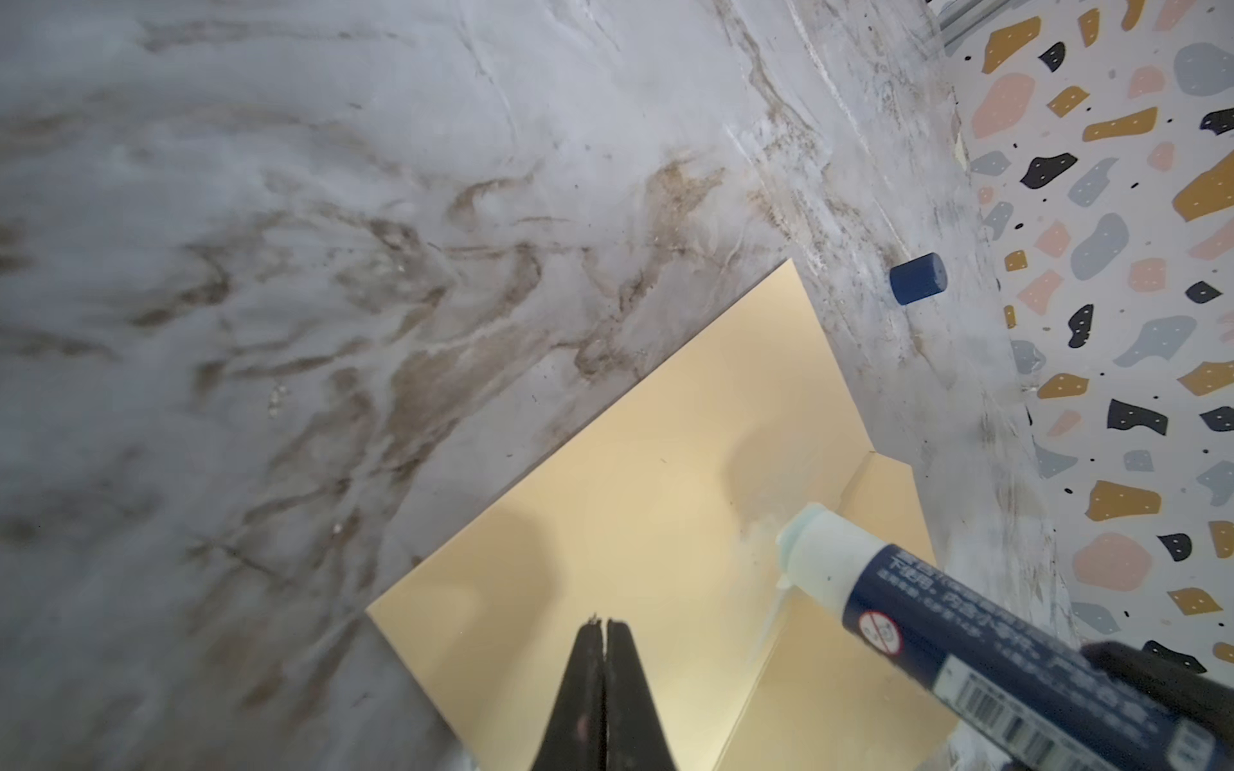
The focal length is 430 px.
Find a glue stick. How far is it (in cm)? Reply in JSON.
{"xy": [1064, 718], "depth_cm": 8.0}
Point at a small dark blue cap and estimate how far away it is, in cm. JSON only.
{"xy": [919, 279], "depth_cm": 28.1}
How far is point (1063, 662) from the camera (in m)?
0.09
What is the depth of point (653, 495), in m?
0.14
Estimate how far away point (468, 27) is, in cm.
13.0
